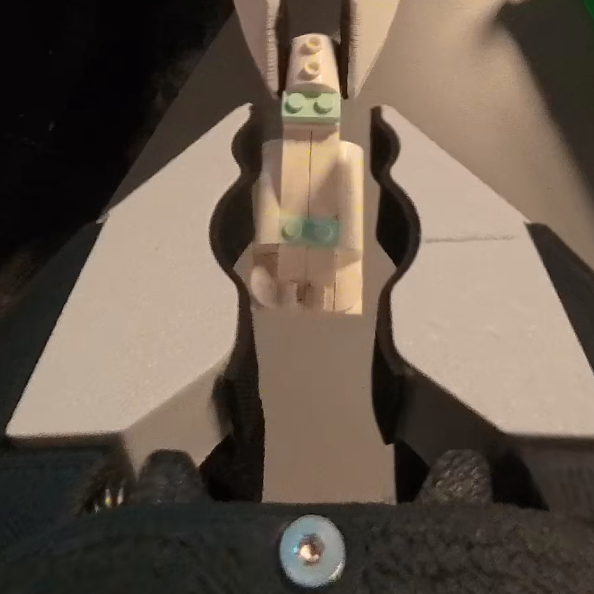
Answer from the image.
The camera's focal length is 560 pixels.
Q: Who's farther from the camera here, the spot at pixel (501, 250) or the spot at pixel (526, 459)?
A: the spot at pixel (501, 250)
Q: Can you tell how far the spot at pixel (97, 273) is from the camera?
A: 9 centimetres
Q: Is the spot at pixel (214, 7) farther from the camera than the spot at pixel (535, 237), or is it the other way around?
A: the spot at pixel (214, 7)
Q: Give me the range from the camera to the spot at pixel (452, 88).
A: 27 centimetres
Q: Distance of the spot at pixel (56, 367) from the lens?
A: 8 centimetres
